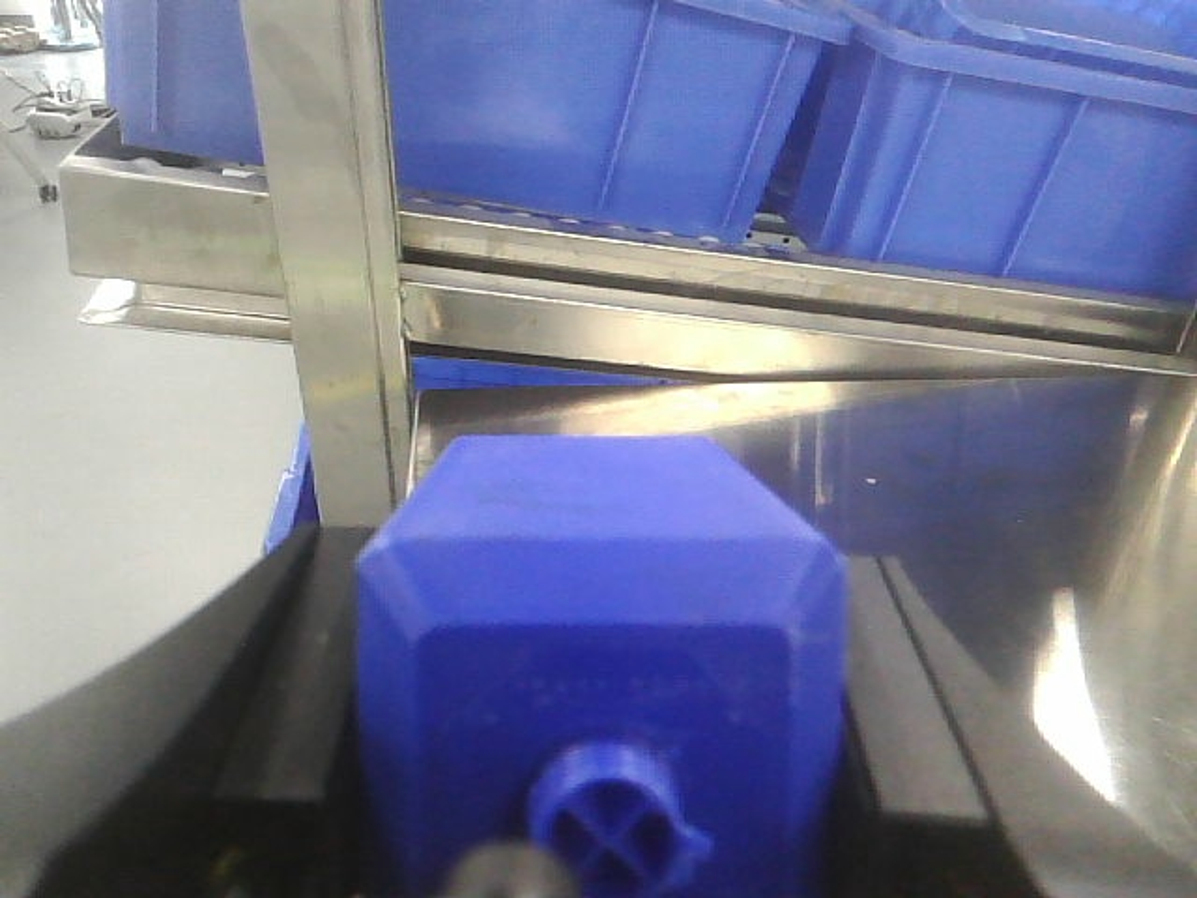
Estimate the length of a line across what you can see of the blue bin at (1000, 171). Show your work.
Physical size ≈ 14.9 cm
Edges: (987, 273), (1016, 54)
Apparent size = √((1016 - 987)² + (273 - 54)²) = 221 px
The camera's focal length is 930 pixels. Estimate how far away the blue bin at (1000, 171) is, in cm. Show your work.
Depth = focal length · physical size / apparent size = 930 · 14.9 / 221 = 62.7 cm
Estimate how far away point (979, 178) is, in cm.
63.0
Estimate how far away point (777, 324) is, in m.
0.609
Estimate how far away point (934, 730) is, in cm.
7.8
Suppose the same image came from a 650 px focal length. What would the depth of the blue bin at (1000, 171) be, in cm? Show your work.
Depth = focal length · physical size / apparent size = 650 · 14.9 / 221 = 43.8 cm
